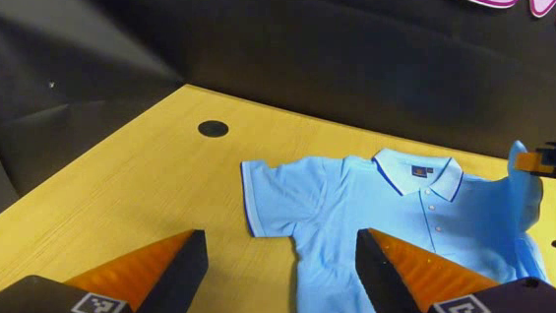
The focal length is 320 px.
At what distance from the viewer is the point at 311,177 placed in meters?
0.460

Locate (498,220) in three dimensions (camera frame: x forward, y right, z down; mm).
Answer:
(391, 326, 132)

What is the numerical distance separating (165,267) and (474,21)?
476 millimetres

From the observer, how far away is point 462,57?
1.318 ft

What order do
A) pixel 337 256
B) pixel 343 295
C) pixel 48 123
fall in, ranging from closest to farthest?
pixel 343 295, pixel 337 256, pixel 48 123

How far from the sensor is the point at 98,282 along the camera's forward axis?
9.8cm

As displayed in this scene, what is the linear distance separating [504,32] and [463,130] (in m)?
0.230

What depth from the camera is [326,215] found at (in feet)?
1.304

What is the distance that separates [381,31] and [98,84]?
549 mm

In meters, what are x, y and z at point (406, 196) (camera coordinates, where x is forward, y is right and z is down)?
(0.441, 0.186, 0.073)

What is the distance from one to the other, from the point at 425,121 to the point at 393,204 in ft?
0.698

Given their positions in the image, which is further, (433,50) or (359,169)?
(359,169)

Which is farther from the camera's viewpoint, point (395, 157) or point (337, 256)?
point (395, 157)

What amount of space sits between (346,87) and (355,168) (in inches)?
6.27

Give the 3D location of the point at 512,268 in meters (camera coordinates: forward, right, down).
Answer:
(0.307, 0.296, 0.190)

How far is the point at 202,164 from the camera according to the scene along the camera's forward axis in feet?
1.479

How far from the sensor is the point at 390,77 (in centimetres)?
47.6

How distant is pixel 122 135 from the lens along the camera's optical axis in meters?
0.470

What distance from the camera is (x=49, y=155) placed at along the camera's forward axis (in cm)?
56.2

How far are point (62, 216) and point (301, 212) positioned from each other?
0.300 m

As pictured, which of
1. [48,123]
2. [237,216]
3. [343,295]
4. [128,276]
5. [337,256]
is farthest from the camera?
[48,123]

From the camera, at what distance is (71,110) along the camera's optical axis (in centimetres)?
57.9

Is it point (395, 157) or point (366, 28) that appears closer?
point (366, 28)
